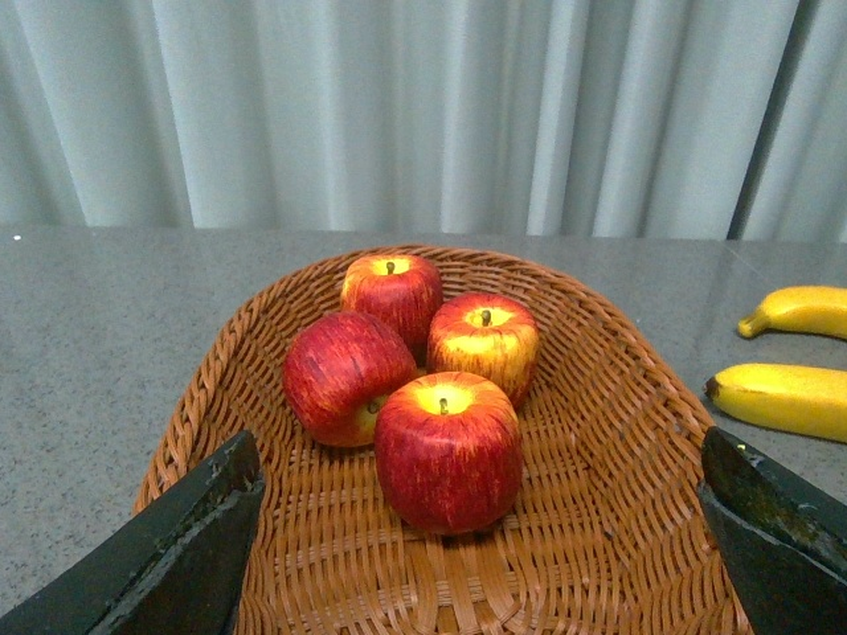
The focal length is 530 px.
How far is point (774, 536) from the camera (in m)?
0.079
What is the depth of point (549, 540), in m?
0.247
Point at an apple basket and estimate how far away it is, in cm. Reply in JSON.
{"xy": [604, 548], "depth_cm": 24.1}
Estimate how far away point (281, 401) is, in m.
0.313
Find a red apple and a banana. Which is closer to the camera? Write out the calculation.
Red apple: pixel (483, 334), depth: about 28.7 cm
Banana: pixel (786, 397), depth: about 32.1 cm
Comparison: 28.7 < 32.1
Closer: red apple
